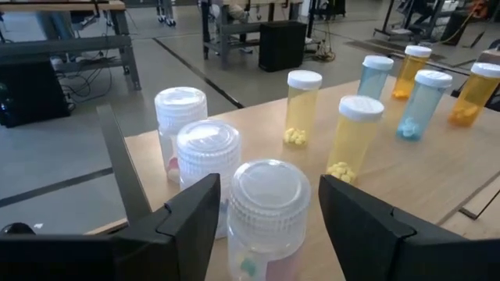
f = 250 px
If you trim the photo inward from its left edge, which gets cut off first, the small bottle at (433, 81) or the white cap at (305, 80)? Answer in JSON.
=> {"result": "the white cap"}
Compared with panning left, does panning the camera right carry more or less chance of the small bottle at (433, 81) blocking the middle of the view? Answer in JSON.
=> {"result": "more"}
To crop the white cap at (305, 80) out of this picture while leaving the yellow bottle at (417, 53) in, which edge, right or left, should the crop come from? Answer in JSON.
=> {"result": "left"}
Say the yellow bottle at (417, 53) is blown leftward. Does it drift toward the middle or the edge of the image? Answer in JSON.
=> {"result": "the middle"}
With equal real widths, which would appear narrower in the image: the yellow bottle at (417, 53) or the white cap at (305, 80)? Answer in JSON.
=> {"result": "the yellow bottle"}
